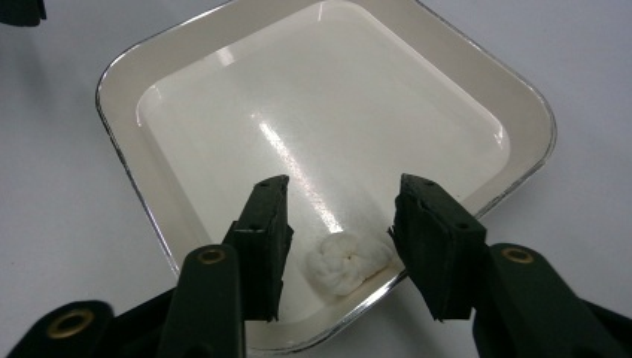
**depth of point (x=252, y=217)
a: 45.7 centimeters
b: 7.3 centimeters
c: 24.8 centimeters
d: 13.5 centimeters**
b

**How far does point (x=559, y=266) lie from the point of view of this shot?
a: 21.7 centimeters
b: 11.6 centimeters
c: 40.7 centimeters**
b

**What's the z-distance of point (x=224, y=79) from the camera?
a: 16.2 centimeters
b: 24.6 centimeters**
a

**Does the gap between the lens and point (x=549, y=236) exceed 22 centimeters?
a: No
b: Yes**
a

**In this picture, how far from the camera is point (x=601, y=115)?
a: 14.4 centimeters
b: 7.7 centimeters**
a

**So how far away from us is point (x=523, y=305) in this picture?
a: 2.5 centimeters
b: 1.3 centimeters
c: 5.1 centimeters**
c

**Find the depth of point (x=118, y=108).
a: 14.4 centimeters
b: 7.9 centimeters
c: 47.7 centimeters
d: 26.2 centimeters**
a

